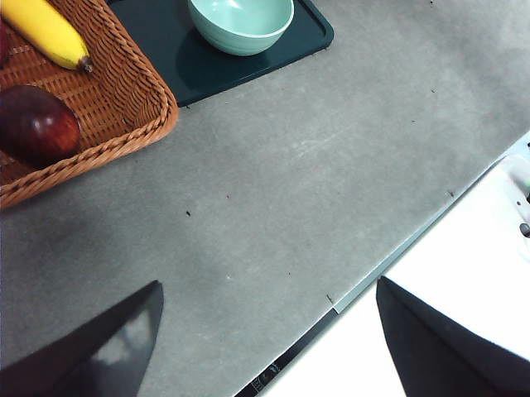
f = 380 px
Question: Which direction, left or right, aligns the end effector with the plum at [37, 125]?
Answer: left

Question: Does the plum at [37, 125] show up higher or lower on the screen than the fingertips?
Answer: higher

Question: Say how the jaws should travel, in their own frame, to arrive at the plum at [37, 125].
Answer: left: 17.4 centimeters, up: 2.4 centimeters, forward: 17.6 centimeters

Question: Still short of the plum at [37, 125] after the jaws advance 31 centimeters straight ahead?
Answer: no

